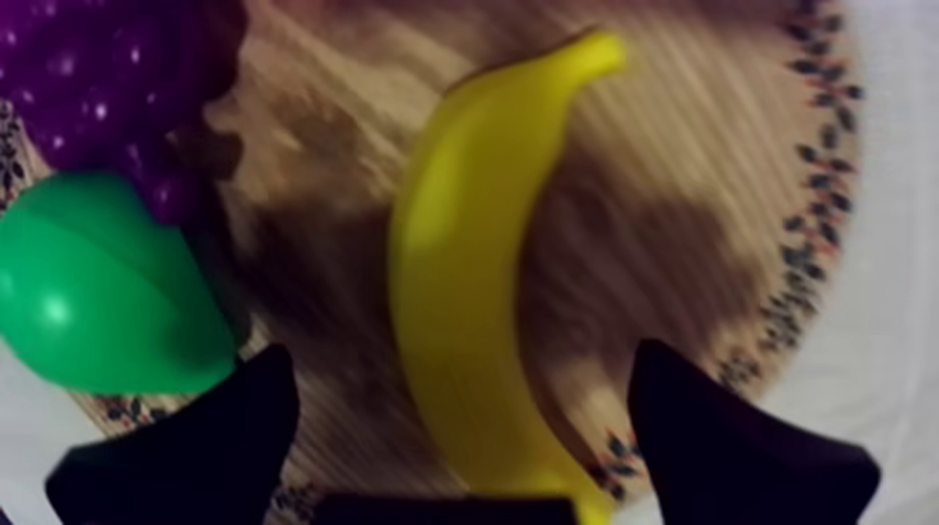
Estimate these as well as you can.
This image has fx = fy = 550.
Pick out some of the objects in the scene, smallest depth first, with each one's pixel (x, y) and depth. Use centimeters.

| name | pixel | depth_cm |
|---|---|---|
| purple toy grapes | [94, 84] | 9.6 |
| green plastic fruit | [98, 296] | 10.2 |
| yellow toy banana | [471, 187] | 12.1 |
| round wooden plate | [699, 201] | 15.0 |

